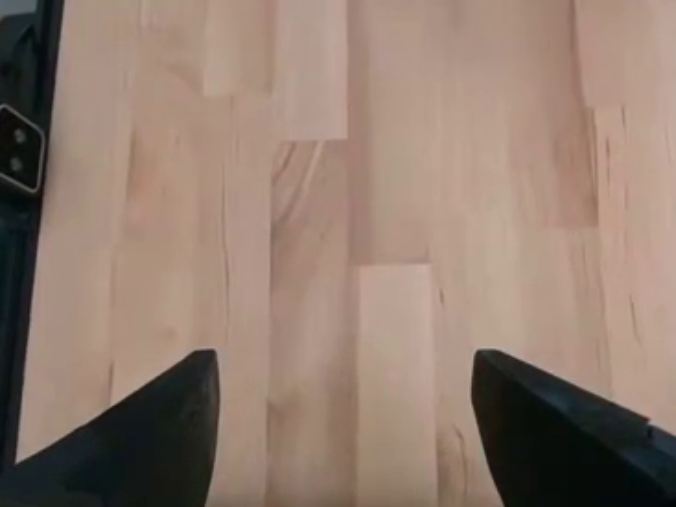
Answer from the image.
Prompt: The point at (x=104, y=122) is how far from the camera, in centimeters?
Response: About 37.9 cm from the camera.

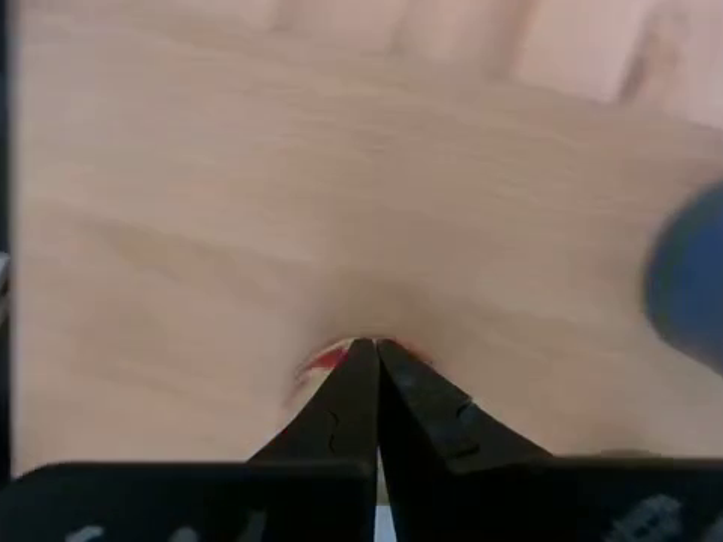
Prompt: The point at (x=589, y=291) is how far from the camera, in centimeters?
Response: About 17.4 cm from the camera.

